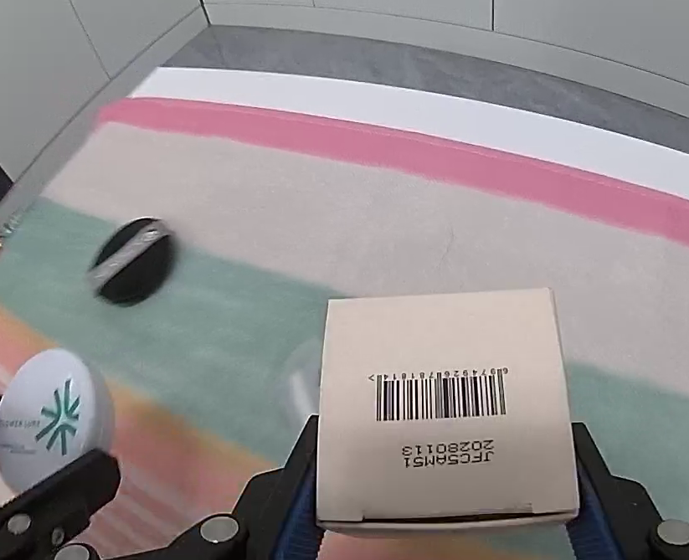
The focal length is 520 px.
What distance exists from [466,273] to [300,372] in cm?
8.9

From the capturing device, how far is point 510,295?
0.355ft

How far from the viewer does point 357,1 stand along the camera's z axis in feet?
3.615

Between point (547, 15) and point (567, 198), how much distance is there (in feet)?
2.777

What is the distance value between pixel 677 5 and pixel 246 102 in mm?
826

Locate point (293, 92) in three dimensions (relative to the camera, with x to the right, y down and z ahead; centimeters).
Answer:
(-3.9, -12.9, 34.1)

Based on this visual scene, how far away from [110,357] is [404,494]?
211 mm

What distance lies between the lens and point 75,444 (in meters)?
0.150

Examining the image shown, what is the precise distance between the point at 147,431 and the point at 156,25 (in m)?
1.388

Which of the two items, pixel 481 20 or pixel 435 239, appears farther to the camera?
pixel 481 20

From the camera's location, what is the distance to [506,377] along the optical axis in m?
0.099

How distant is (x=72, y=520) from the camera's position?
4.91 inches

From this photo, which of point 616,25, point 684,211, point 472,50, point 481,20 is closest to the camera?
point 684,211

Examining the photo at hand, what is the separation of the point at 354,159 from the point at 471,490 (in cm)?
23.0

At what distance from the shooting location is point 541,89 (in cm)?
97.1

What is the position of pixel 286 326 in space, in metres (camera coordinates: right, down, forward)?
(-0.027, 0.022, 0.241)

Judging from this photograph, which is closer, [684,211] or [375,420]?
[375,420]

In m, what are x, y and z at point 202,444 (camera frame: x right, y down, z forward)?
(-0.066, 0.072, 0.218)

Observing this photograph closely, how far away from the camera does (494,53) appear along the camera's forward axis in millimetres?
1025

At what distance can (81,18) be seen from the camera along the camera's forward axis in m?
1.060

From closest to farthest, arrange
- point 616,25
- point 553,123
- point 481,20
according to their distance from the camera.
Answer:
point 553,123 → point 616,25 → point 481,20

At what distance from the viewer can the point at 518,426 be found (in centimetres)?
9.3

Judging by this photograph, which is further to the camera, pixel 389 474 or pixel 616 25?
pixel 616 25
